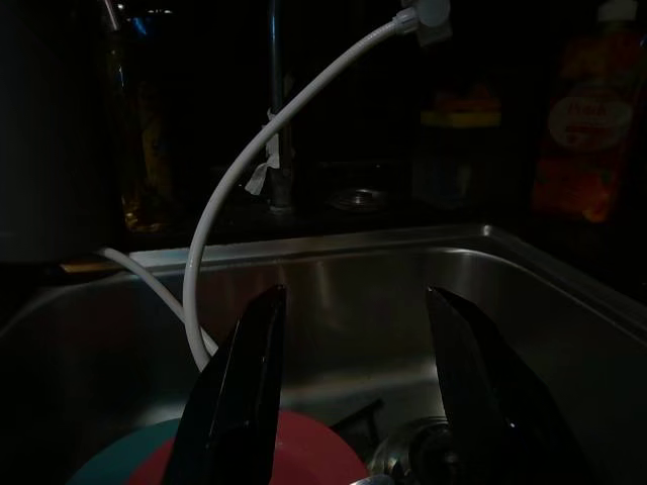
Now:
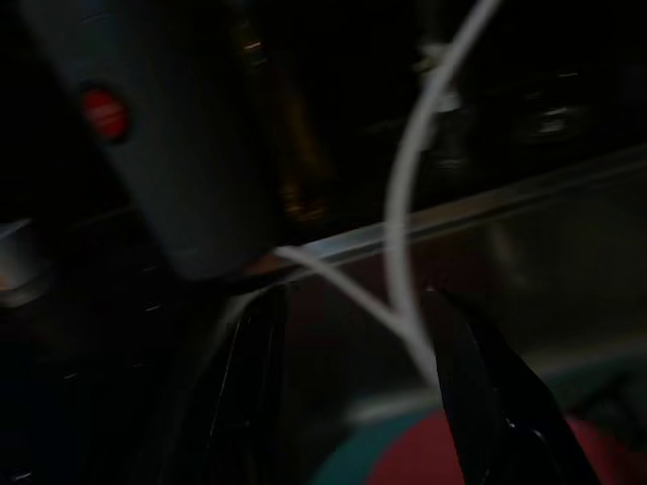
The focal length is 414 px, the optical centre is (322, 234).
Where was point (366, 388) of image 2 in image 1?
[165, 393]
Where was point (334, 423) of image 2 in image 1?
[125, 425]
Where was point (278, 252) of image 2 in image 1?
[106, 252]
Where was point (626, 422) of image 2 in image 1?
[369, 437]
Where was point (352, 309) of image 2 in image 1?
[165, 317]
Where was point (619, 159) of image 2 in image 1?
[394, 233]
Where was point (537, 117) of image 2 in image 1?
[351, 190]
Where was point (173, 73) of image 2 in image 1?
[33, 72]
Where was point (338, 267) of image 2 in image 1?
[158, 276]
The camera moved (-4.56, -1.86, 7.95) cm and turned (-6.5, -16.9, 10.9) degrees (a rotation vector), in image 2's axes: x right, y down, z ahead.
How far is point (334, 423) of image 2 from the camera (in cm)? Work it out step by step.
Same point in image 1: (125, 425)
Lens distortion: small
Without the rotation = (125, 425) rotated by (6.5, 16.9, -10.9) degrees = (294, 378)
Shift in y = 378 - 423 = -45 px
Pixels from centre = 378 - 234 = 144 px
Depth = (focal length · move down - pixels from centre · move ahead) / shift = (414 · (-1.86) - 144 · 7.95) / (-45) = (-770.04 - 1144.8) / (-45) = -1914.84 / (-45) = 42.6 cm
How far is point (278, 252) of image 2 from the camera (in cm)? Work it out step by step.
Same point in image 1: (106, 252)
Lens distortion: small
Without the rotation = (106, 252) rotated by (6.5, 16.9, -10.9) degrees = (246, 231)
Shift in x = 246 - 278 = -32 px
Pixels from centre = 246 - 322 = -76 px
Depth = (focal length · move right - pixels from centre · move ahead) / shift = (414 · (-4.56) - (-76) · 7.95) / (-32) = (-1887.84 - (-604.2)) / (-32) = -1283.64 / (-32) = 40.1 cm
